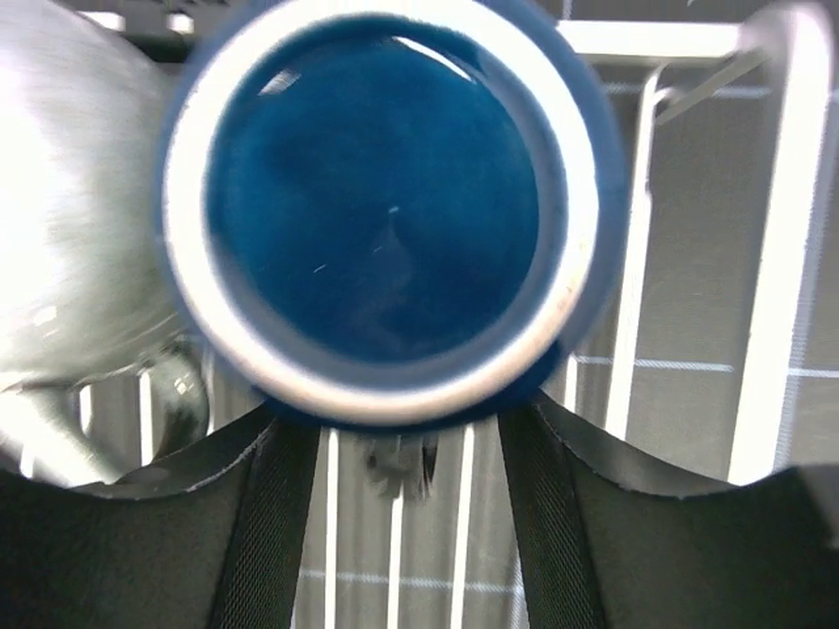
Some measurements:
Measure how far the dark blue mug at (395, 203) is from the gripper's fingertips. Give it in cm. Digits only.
7.2
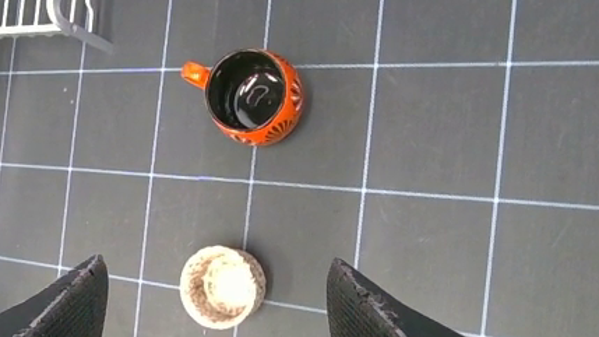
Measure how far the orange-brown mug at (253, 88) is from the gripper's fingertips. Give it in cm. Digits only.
36.6
